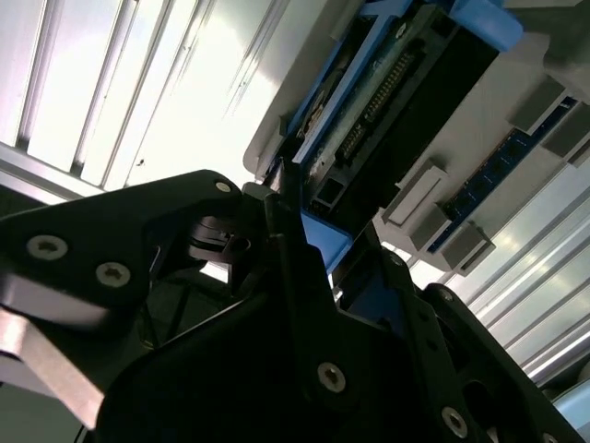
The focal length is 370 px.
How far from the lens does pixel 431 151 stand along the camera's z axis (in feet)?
0.867

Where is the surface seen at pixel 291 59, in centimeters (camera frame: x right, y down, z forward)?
(-0.1, -10.6, 24.1)

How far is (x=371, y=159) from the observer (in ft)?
0.400

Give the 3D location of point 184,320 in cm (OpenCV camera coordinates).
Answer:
(-39.0, 36.3, 131.4)

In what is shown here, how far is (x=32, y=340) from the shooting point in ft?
0.201

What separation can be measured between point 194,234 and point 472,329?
85 millimetres

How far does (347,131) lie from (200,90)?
16.0 cm

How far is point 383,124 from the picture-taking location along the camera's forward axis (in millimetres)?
119

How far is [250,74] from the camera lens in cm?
24.6

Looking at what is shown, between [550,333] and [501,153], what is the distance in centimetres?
23.5

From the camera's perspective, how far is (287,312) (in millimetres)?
74

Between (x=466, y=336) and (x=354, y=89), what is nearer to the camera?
(x=466, y=336)

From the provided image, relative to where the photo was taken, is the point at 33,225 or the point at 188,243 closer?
the point at 33,225

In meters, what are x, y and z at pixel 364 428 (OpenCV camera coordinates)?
(0.013, 0.037, 0.064)

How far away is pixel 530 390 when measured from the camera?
0.089 metres

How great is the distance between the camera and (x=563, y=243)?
0.318 meters

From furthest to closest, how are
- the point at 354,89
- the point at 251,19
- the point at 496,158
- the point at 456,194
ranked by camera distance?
the point at 456,194 > the point at 496,158 > the point at 251,19 > the point at 354,89

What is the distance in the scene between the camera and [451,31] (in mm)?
105

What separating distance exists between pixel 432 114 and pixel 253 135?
0.172 meters

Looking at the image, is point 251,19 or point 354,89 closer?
point 354,89

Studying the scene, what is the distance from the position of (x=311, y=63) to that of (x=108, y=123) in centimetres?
15.1

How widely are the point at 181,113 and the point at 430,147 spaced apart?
18.0 cm

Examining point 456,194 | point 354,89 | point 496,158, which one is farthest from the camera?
point 456,194
